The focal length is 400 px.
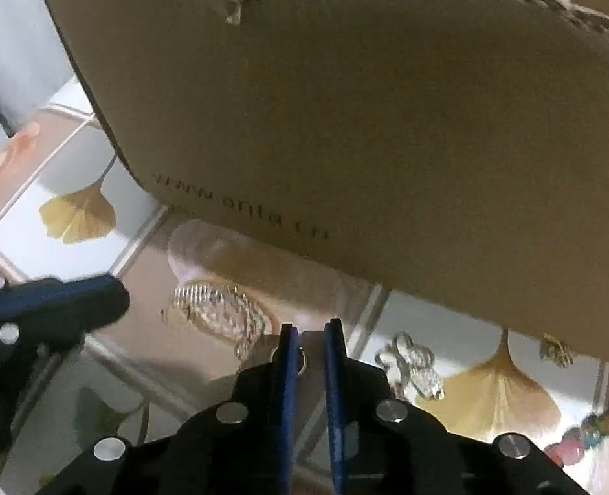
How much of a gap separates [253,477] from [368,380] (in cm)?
3.8

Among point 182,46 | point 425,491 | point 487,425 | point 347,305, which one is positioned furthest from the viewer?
point 347,305

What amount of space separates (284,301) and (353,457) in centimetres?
6.3

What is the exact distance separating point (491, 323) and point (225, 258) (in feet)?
0.297

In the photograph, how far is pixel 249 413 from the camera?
0.254 feet

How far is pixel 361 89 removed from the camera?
0.067m

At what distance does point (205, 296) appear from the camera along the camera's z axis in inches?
5.02

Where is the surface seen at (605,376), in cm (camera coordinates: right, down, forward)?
(9.9, 4.3, 9.9)

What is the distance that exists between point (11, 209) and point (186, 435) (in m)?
0.156

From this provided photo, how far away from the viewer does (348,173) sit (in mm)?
87

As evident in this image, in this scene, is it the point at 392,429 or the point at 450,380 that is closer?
the point at 392,429

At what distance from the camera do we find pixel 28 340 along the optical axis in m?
0.084

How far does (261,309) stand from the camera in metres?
0.124

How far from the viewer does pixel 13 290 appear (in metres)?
0.090

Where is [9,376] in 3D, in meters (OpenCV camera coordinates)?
(-0.072, 0.032, 0.075)

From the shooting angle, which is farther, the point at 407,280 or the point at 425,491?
the point at 407,280

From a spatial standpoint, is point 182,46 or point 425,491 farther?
point 182,46

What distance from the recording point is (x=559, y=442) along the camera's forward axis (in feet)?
0.300

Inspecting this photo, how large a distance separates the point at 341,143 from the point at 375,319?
2.35 inches

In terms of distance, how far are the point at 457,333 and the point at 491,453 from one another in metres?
0.054

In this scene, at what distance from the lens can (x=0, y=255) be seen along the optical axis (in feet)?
0.462

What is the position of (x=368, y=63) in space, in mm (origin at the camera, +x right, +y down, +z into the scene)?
(11, -31, 61)

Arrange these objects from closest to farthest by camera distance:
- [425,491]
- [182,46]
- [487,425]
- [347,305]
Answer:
[425,491] < [182,46] < [487,425] < [347,305]
